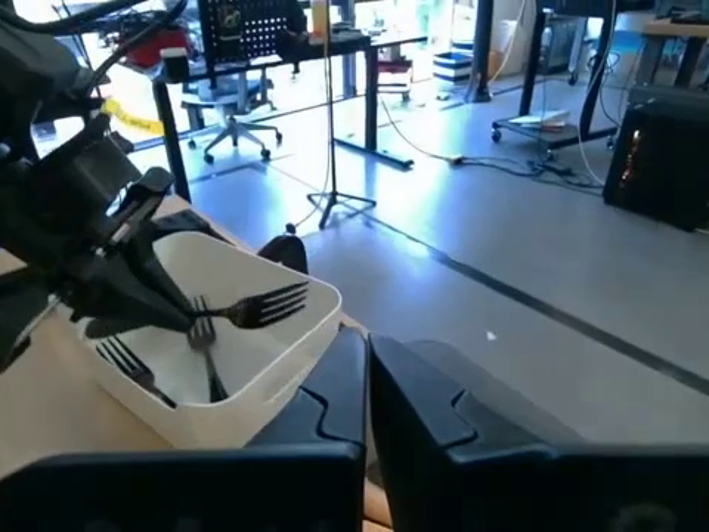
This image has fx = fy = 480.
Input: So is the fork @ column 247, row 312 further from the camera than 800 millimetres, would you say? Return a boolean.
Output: False
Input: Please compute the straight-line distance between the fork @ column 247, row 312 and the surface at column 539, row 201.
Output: roughly 254.4 centimetres
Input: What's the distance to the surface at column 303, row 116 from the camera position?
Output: Estimated at 356.8 centimetres.
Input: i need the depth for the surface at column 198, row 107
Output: Depth: 313.6 centimetres.
